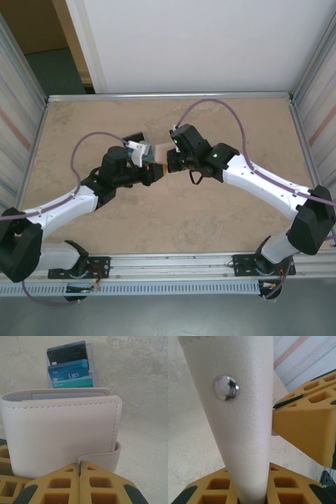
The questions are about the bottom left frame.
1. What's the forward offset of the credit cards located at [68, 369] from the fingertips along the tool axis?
Around 236 millimetres.
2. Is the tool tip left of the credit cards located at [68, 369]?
No.
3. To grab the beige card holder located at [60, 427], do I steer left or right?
Left.
